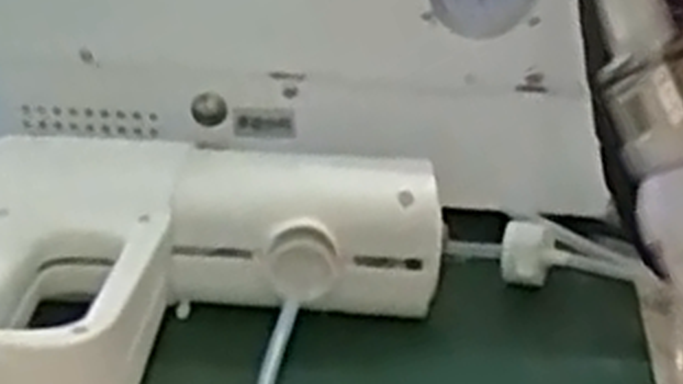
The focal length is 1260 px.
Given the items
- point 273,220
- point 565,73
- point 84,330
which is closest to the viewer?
point 84,330

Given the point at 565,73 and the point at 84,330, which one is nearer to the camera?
the point at 84,330

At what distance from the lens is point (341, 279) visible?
512 millimetres

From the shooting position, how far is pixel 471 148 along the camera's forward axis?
582mm

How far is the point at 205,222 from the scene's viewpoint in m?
0.505

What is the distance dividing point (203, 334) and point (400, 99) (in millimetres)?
140

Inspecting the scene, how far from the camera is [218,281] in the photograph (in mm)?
520

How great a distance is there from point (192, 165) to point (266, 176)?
32mm

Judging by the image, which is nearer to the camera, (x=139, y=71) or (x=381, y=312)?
(x=381, y=312)

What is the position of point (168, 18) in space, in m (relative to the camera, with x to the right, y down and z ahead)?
(-0.079, -0.079, 0.568)

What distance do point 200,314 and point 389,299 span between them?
0.079 metres

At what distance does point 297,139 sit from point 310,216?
86 millimetres

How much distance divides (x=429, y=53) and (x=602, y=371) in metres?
0.155

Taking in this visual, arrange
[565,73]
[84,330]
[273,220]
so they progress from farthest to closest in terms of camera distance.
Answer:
[565,73] > [273,220] > [84,330]

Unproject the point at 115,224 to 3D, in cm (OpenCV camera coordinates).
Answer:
(-9.0, 1.3, 49.6)

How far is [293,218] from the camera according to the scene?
502 millimetres

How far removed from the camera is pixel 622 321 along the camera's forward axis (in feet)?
1.779

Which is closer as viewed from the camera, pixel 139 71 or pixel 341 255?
pixel 341 255

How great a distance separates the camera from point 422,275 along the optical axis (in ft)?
1.697

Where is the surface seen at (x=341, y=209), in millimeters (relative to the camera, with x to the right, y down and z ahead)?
(0, 7, 502)

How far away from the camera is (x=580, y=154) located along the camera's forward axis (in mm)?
578

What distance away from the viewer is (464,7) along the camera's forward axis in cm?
55.0

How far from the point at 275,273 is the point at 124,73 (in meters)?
0.135
